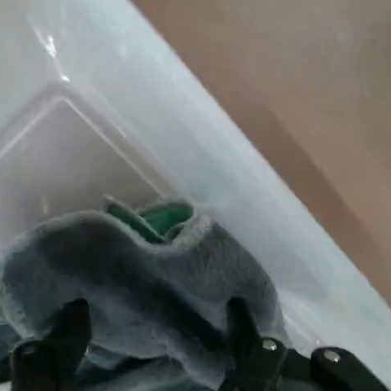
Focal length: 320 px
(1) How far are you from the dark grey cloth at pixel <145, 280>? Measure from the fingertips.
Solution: Estimated at 2.9 centimetres.
